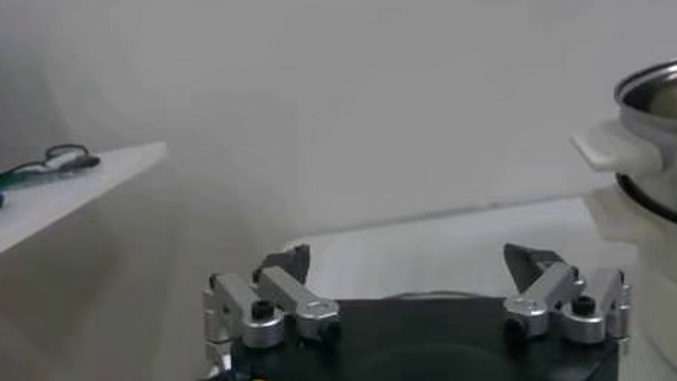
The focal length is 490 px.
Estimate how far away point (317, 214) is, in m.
0.77
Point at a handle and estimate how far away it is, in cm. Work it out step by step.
Pixel: (615, 150)
Endpoints: (572, 141), (660, 153)
Size in pixels = √((660 − 572)² + (153 − 141)²) = 89 px
Actual size ≈ 6.8 cm
Distance from the camera = focal length × actual size ÷ size in pixels = 490 × 6.8 ÷ 89 = 37.4 cm
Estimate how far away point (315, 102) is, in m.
0.72
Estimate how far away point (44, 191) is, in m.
0.52
